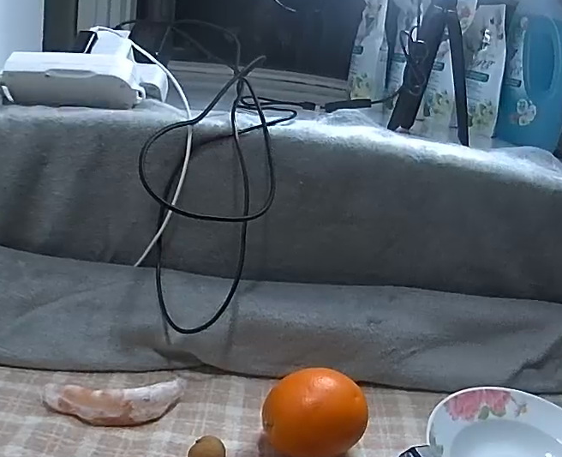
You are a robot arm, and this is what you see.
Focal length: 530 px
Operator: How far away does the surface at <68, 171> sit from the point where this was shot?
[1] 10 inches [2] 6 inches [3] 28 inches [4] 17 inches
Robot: [4]
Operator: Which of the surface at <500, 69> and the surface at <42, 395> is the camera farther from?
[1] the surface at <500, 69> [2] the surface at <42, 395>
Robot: [1]
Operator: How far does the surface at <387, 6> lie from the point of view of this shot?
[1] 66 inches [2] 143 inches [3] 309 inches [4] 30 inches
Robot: [4]
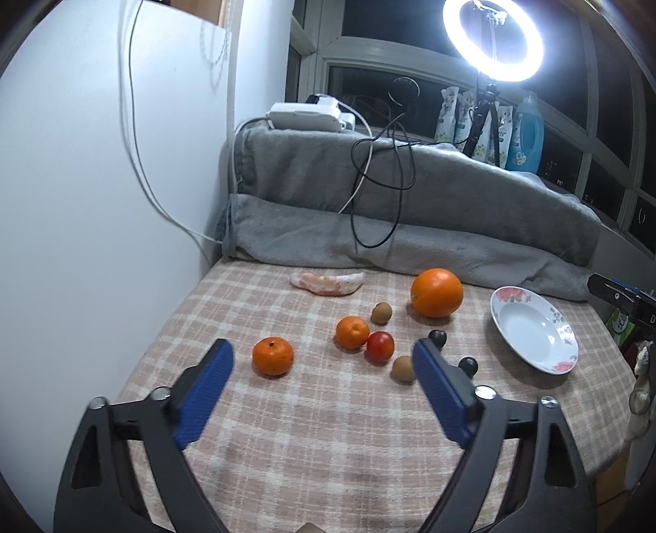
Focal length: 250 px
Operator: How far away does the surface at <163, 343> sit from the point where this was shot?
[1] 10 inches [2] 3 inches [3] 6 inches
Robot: [1]
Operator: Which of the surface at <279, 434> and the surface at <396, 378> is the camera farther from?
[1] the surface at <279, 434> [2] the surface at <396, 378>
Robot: [2]
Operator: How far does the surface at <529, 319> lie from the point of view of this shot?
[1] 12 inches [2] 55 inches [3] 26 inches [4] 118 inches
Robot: [1]
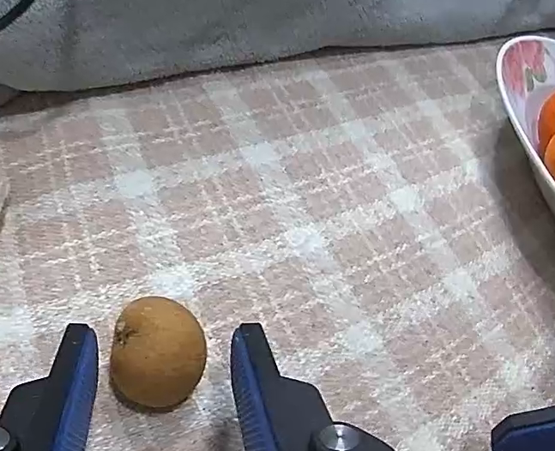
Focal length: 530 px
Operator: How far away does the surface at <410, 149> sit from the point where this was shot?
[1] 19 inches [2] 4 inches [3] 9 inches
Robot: [3]
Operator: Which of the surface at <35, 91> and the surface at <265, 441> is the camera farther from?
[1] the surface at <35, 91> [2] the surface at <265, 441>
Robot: [1]
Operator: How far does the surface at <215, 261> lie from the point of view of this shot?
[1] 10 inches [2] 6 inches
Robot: [2]
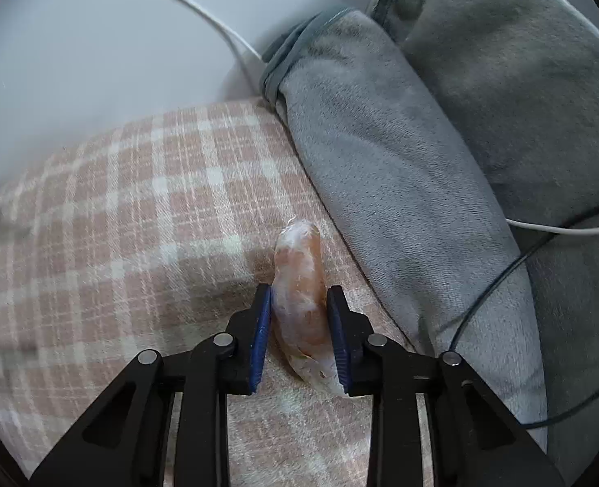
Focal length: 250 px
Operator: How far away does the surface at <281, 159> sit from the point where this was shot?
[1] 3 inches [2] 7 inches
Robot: [2]
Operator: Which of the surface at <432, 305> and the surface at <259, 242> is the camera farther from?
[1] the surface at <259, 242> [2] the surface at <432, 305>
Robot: [1]
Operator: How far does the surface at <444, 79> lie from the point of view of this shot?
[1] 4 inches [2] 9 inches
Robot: [1]
